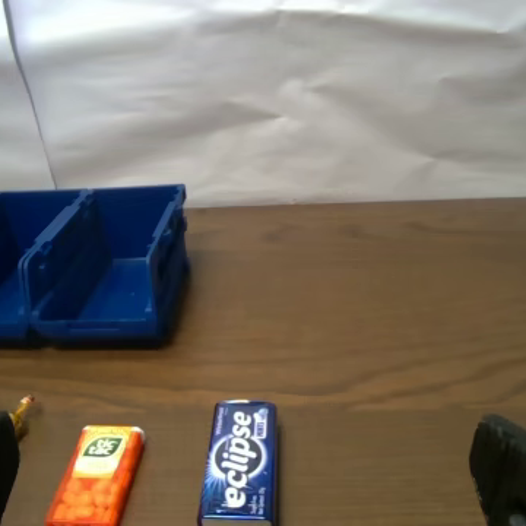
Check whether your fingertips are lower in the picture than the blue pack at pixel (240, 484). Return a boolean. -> false
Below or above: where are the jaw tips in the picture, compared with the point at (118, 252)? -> below
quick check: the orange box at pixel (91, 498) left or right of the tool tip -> left
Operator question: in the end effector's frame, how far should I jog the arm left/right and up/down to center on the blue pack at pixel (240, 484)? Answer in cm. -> left: 0.6 centimetres; down: 14.3 centimetres
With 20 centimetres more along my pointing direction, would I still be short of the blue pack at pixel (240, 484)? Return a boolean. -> false
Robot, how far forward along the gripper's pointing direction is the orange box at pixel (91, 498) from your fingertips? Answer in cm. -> 9.0 centimetres
